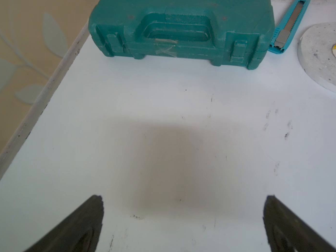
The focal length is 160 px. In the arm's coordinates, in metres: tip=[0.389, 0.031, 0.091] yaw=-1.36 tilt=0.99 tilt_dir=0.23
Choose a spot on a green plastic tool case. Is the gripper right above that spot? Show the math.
Green plastic tool case: at (181, 15)
Going straight down, the gripper lands at: (185, 206)
Error right in the image ≈ -0.002 m
Error up in the image ≈ 0.210 m
Image right, in the arm's axes = (cos(yaw), sin(yaw)) = (cos(-1.36), sin(-1.36)) = (0.209, -0.978)
Image up, in the arm's axes = (-sin(yaw), cos(yaw)) = (0.978, 0.209)
Move = error right × image right + error up × image up = -0.002 × (0.209, -0.978) + 0.210 × (0.978, 0.209) = (0.205, 0.046) m
Target = tip + move = (0.389, 0.031) + (0.205, 0.046) = (0.594, 0.077) m
Distance to move = √(0.205² + 0.046²) = 0.210 m
Lined up (within 0.02 m)? 0.210 ≥ 0.02, so no
